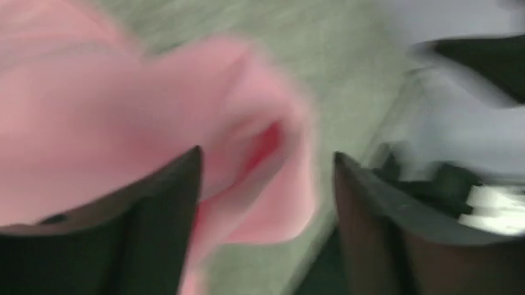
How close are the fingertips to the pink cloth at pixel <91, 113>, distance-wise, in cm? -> Approximately 19.5cm
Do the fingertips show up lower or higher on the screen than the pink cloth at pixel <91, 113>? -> Lower
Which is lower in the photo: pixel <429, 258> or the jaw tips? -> Pixel <429, 258>
